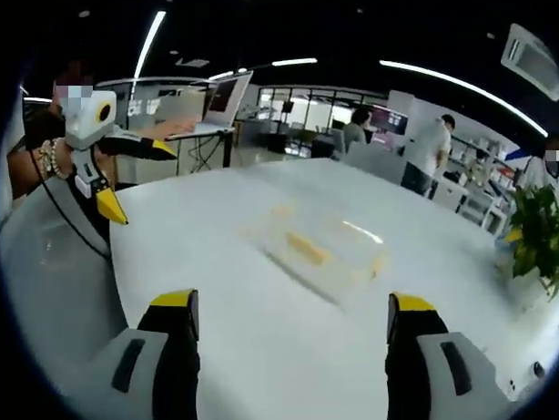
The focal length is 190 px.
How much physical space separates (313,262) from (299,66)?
643.7cm

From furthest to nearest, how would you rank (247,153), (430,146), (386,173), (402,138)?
(247,153)
(402,138)
(430,146)
(386,173)

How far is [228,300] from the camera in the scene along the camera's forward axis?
225 mm

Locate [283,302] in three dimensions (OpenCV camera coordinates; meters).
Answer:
(0.004, 0.122, 0.233)

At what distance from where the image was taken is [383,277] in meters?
0.292

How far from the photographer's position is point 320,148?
425.1 cm

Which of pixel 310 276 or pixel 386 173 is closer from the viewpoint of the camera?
pixel 310 276

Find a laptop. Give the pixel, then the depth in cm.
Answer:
[223, 101], 72.5 cm

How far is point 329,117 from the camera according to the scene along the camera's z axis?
512.3 cm

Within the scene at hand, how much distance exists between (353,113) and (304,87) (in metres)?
3.767

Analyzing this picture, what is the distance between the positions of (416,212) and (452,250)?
9.93 inches

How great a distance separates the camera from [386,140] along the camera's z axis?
2.894m

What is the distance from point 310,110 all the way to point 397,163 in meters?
4.981

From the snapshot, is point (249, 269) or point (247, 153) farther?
point (247, 153)

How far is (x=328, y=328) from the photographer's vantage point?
0.202m

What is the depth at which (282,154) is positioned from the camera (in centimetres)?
474.4

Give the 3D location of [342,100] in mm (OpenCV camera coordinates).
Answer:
(1867, -3309, 4926)

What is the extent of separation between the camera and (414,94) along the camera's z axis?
3802mm
